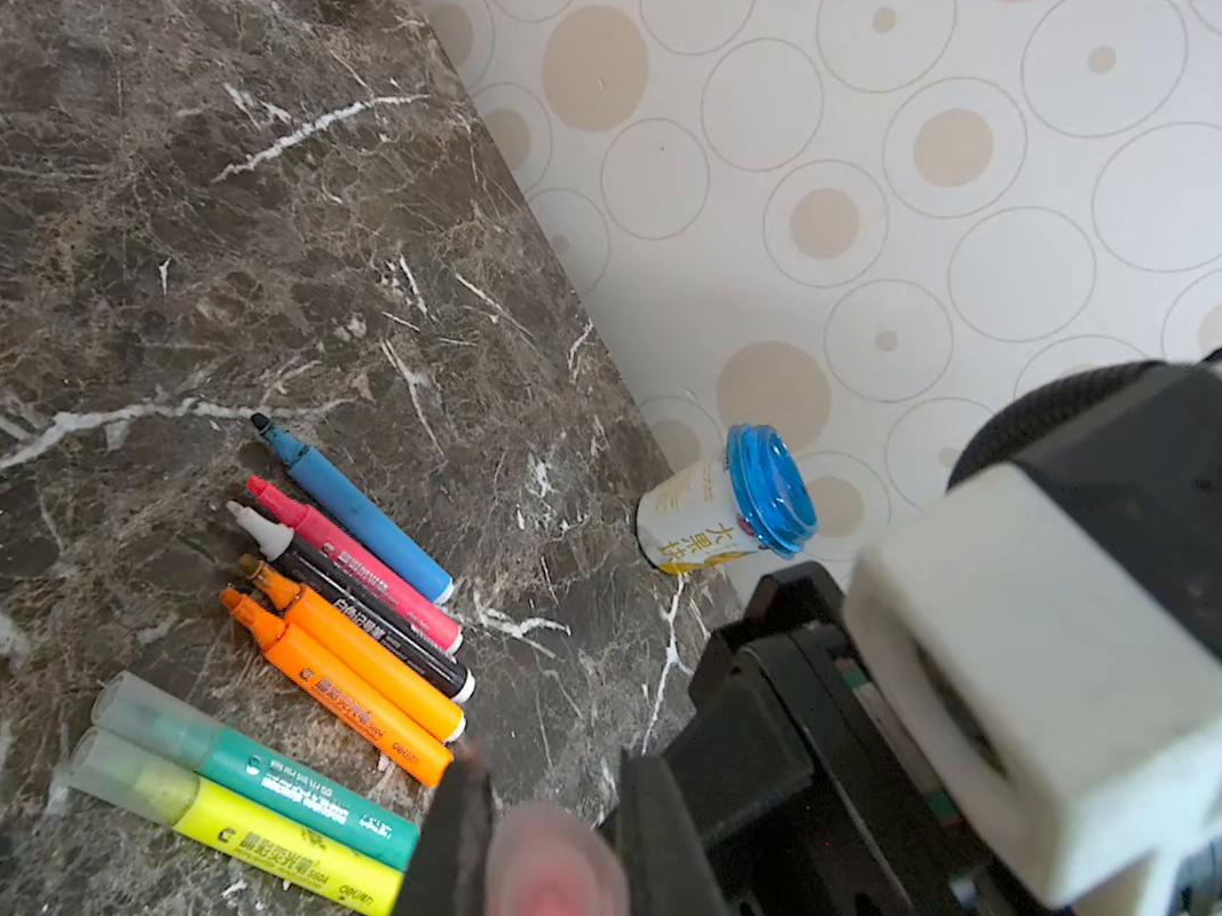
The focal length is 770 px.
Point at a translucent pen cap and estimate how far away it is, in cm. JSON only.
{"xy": [118, 773], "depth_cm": 22.5}
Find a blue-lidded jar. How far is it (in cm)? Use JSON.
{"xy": [736, 506], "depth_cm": 53.5}
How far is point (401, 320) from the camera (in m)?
0.459
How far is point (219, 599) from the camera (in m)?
0.287
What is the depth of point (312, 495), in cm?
33.9
